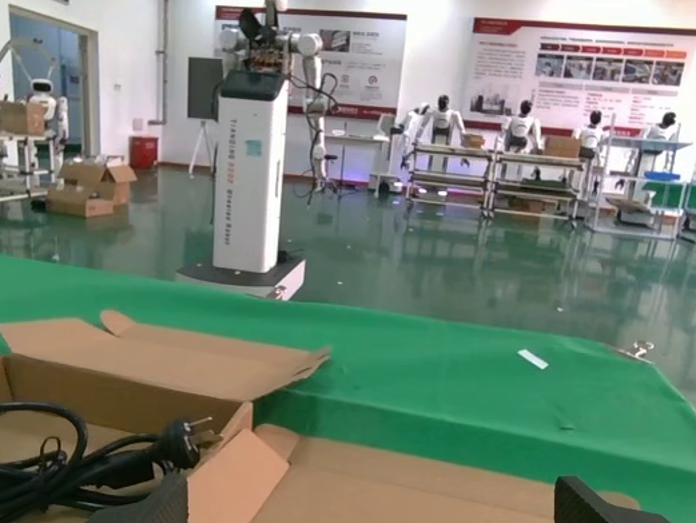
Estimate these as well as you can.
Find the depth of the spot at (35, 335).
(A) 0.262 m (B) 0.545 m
B
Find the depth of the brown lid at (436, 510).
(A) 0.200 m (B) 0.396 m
B
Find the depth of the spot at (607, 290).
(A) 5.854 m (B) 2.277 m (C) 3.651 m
C
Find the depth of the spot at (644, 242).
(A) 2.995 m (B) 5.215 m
B
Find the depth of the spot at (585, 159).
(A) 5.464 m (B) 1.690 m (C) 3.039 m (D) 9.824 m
A
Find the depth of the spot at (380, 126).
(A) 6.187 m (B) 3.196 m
A
